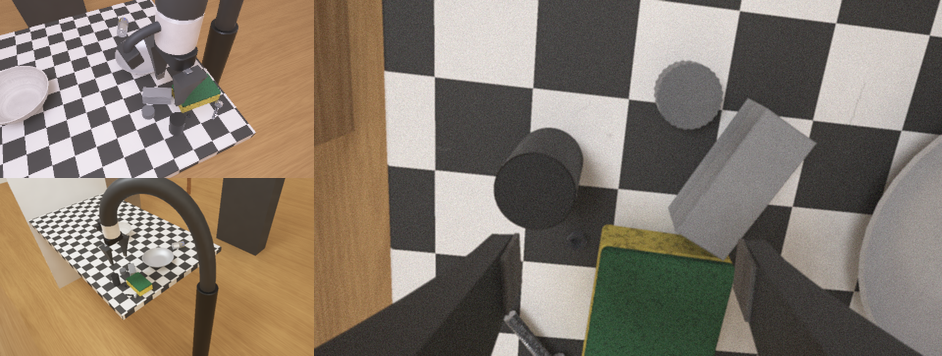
how much farther the bolt at (527, 335) is than the spot at pixel (719, 210) (millimeters):
42
farther from viewpoint the cylinder at (540, 180) vs the sponge at (655, 296):
sponge
dist the bolt at (527, 335) to the spot at pixel (538, 341) (millimeters):
9
range to the cap at (688, 94) (millimeters):
223
sensor-to-block at (738, 179) distance (millimeters):
221
shallower of the spot at pixel (538, 341) and the spot at pixel (784, 157):
spot at pixel (784, 157)
depth at the spot at pixel (640, 237) (millimeters):
250
distance between the spot at pixel (681, 200) and the cylinder at (540, 180) (millimeters):
81
